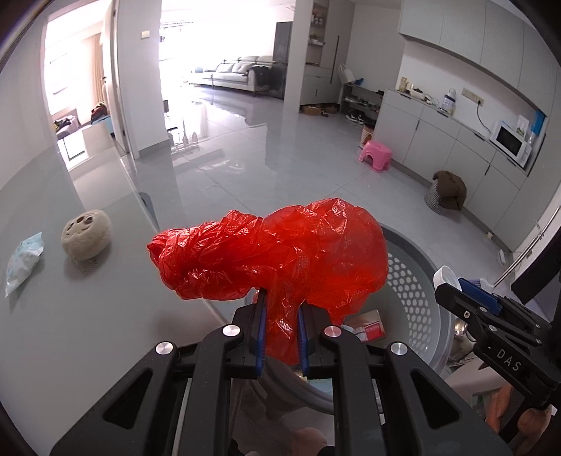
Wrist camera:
Of the point at (148, 118) and the point at (352, 376), the camera is closer to the point at (352, 376).
Of the point at (277, 95) and the point at (255, 280), the camera is closer to the point at (255, 280).
Of the point at (225, 174) and the point at (253, 109), the camera is closer to the point at (225, 174).
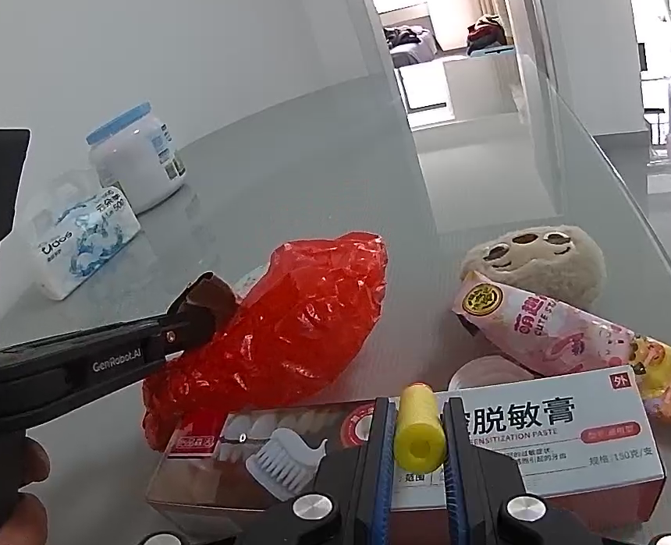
Of the point at (189, 185) and the point at (544, 471), the camera is closer to the point at (544, 471).
Of the point at (651, 280) and the point at (592, 459), the camera is closer to the point at (592, 459).
Of the point at (236, 311) and the point at (538, 405), the camera is closer to the point at (538, 405).
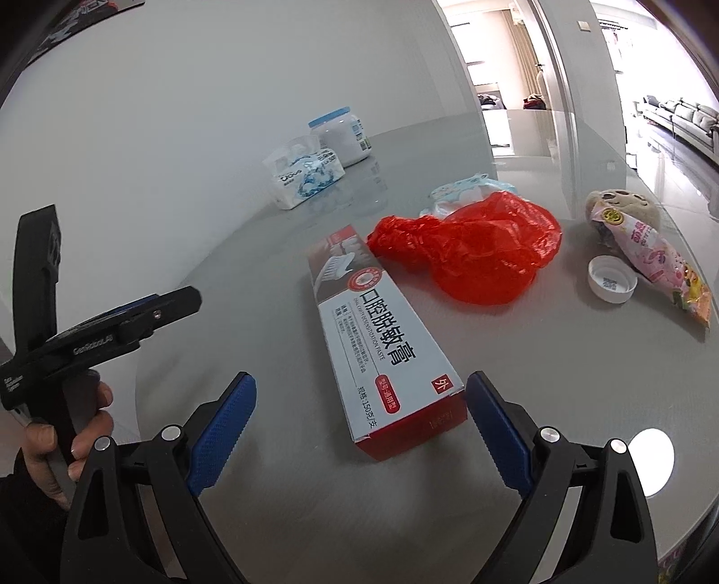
Of the point at (545, 347) and the point at (447, 329), the camera is closer to the point at (545, 347).
Of the point at (257, 483) and the point at (299, 124), the camera is closer to the point at (257, 483).
Of the point at (389, 424) and the point at (440, 124), the camera is closer to the point at (389, 424).
